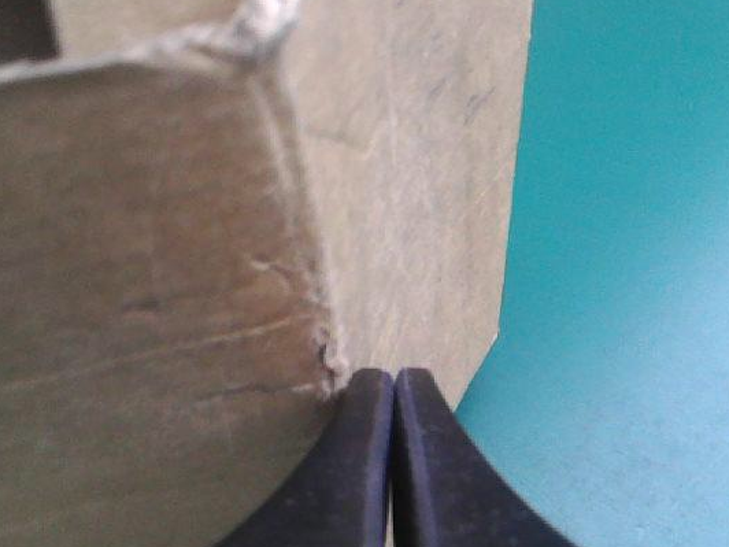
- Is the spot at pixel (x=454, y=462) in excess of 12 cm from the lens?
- no
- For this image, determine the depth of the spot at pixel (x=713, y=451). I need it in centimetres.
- around 25.6 cm
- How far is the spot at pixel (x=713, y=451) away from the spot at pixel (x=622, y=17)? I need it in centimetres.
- around 32.6 cm
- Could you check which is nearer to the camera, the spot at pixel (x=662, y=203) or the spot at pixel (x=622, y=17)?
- the spot at pixel (x=662, y=203)
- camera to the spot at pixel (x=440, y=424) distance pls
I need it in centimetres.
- around 9.8 cm
